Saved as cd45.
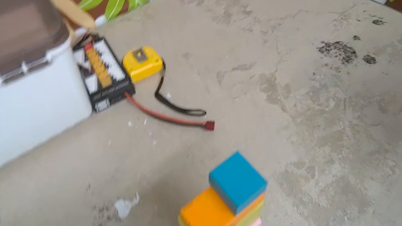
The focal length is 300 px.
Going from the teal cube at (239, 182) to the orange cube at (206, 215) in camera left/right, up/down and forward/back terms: 2cm left, 2cm down and 0cm forward.
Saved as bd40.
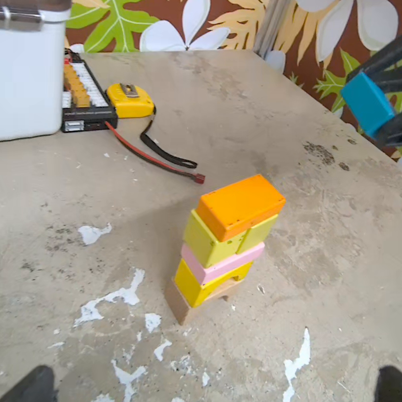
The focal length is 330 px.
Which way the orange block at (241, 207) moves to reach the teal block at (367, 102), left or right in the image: right.
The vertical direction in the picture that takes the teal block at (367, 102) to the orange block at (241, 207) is down.
